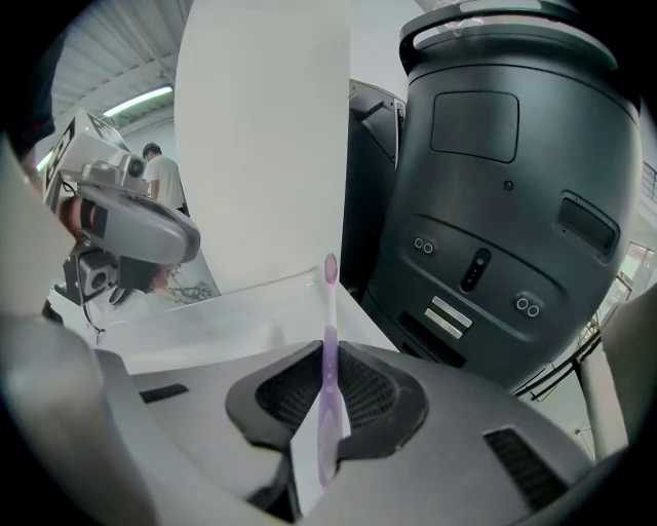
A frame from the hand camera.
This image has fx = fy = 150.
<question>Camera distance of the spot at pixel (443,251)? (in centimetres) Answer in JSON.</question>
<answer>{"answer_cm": 27}</answer>
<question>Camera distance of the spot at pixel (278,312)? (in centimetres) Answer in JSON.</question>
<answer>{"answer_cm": 22}</answer>
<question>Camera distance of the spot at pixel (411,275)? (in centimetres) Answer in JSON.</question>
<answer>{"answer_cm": 35}</answer>
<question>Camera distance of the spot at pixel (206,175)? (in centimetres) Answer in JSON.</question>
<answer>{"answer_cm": 15}</answer>
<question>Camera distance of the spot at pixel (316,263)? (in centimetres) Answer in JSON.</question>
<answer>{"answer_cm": 30}</answer>
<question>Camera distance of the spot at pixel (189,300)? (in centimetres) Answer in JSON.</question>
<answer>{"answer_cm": 47}</answer>
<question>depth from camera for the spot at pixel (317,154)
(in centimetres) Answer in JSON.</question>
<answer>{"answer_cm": 20}</answer>
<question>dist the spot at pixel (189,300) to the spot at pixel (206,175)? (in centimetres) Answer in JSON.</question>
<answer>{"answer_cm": 57}</answer>
